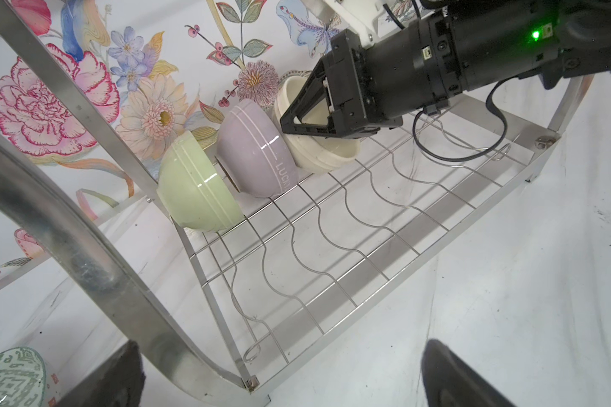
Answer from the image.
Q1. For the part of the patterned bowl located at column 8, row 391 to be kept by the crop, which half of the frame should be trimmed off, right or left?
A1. Right.

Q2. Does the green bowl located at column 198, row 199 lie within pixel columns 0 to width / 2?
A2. Yes.

